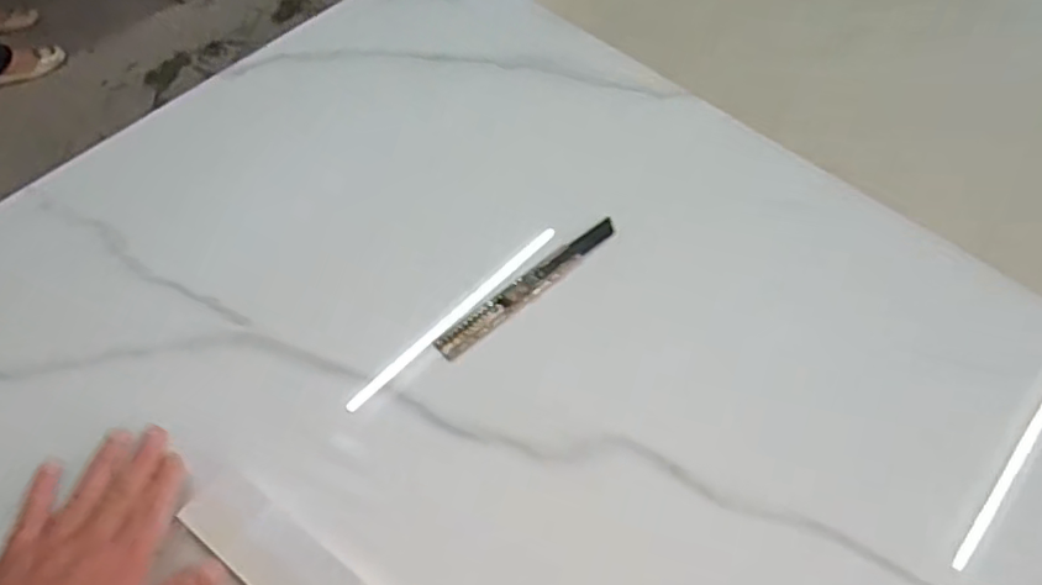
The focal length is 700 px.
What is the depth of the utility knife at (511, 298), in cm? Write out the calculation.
Edge pixels: (440, 352), (613, 224)
True size parallel to the image plane: about 17.4 cm
Size in the image = sqrt((613 - 440)^2 + (352 - 224)^2) = 215 px
Depth = focal length * true size / size in the image = 700 * 17.4 / 215 = 56.7 cm
